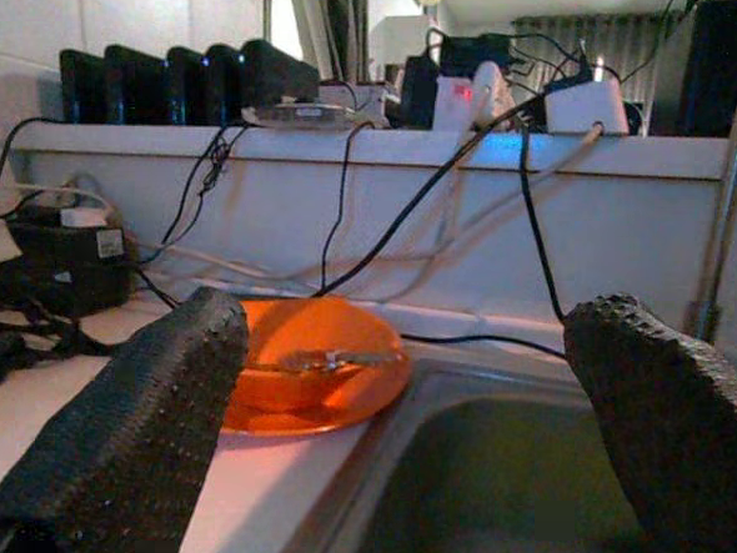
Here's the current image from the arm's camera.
The difference in camera distance, point <632, 167> minus point <735, 142>, is 6.3 centimeters.
The estimated distance from point <510, 88> to point <702, 398> is 54.4 centimeters.
The camera is separated from point <510, 88> by 55.0 centimeters.
The nearer to the camera, of point <70, 90> and point <702, 398>, is point <702, 398>.
